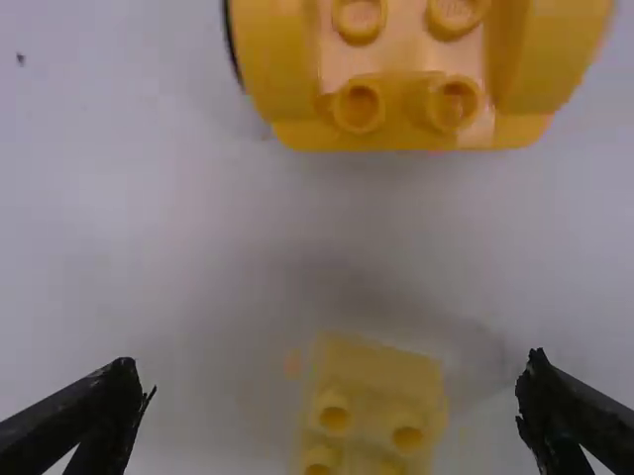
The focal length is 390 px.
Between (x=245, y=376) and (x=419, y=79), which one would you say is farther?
(x=245, y=376)

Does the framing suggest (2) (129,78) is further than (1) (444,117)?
Yes

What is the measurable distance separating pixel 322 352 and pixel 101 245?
2.67 inches

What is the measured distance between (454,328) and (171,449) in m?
0.10

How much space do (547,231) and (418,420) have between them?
0.05 meters

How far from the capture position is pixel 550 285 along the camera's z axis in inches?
3.81

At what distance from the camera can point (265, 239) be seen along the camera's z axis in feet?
0.33

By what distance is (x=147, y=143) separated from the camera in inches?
3.86

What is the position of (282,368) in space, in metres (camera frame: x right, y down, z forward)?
(-0.012, 0.037, 0.111)

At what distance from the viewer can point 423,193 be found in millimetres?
94

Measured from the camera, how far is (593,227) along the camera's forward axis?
92 millimetres

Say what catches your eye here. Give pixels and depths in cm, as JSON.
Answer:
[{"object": "pale yellow studded brick", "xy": [376, 410], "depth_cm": 8.8}]

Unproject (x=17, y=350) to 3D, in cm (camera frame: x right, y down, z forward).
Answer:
(-9.6, 3.4, 11.9)

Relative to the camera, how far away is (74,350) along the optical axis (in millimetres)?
117

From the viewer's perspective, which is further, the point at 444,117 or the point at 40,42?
the point at 40,42

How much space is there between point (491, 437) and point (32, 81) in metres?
0.16

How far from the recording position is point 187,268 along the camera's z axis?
10.6 centimetres

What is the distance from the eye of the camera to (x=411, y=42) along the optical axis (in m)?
0.07
